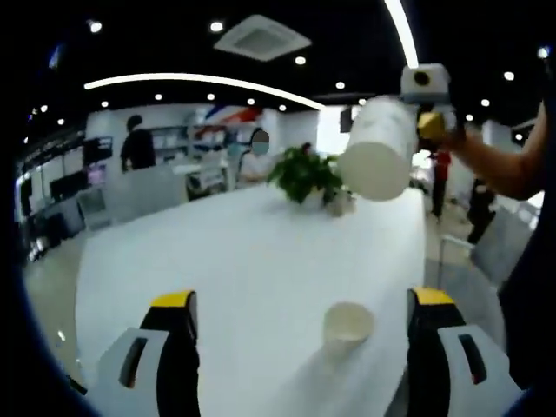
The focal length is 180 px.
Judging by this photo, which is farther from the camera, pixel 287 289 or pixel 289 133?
pixel 289 133

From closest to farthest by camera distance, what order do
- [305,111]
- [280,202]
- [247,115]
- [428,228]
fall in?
1. [280,202]
2. [428,228]
3. [247,115]
4. [305,111]

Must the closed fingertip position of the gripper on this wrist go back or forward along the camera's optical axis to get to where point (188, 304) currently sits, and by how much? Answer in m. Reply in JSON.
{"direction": "back", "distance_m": 0.042}

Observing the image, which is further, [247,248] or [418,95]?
[247,248]

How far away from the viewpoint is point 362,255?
559 mm

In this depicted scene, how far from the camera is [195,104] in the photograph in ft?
13.106

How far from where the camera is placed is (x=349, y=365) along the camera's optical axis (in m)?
0.228

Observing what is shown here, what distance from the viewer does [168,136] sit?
145.00 inches

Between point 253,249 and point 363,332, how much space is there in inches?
17.48

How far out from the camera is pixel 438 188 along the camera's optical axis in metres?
2.739

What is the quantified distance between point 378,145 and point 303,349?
0.328m

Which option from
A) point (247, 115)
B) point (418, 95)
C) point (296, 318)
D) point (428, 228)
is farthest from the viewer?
point (247, 115)

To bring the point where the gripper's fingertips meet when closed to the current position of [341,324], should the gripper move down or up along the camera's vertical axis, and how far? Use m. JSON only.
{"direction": "down", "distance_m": 0.102}

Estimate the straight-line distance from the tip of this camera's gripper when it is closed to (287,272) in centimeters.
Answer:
37.2

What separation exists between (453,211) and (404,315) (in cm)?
460.4

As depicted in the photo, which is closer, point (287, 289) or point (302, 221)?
point (287, 289)

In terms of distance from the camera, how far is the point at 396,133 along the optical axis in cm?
11.1

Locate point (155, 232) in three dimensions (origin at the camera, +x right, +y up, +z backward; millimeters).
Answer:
(-609, -80, -628)

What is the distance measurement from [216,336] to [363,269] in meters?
0.414

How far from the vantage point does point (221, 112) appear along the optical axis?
4.723 metres

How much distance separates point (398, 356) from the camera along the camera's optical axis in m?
0.226

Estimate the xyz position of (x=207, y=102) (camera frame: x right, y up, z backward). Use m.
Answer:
(-2.635, 3.250, -4.258)

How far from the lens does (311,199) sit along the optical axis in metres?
0.884

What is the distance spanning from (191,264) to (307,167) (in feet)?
1.938

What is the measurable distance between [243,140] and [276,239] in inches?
228.93

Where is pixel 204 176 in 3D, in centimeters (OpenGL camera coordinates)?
(-141.8, 56.9, -255.8)

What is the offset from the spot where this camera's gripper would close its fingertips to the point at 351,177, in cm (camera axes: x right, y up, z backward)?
(4.4, 7.8, -1.0)
